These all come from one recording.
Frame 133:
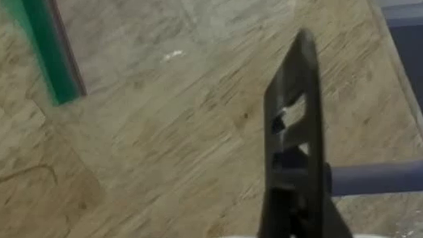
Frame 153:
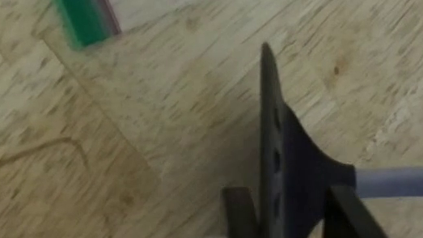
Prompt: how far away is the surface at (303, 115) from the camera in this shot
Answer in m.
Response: 0.247

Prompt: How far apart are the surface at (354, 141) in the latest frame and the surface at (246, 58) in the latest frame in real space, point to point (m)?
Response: 0.069

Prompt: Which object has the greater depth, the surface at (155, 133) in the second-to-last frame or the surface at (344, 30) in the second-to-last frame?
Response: surface at (344, 30) in the second-to-last frame

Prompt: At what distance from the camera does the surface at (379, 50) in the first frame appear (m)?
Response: 0.426

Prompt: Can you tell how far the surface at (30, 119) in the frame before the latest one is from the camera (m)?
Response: 0.270

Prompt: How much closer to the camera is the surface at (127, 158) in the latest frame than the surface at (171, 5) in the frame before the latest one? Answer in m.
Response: 0.118

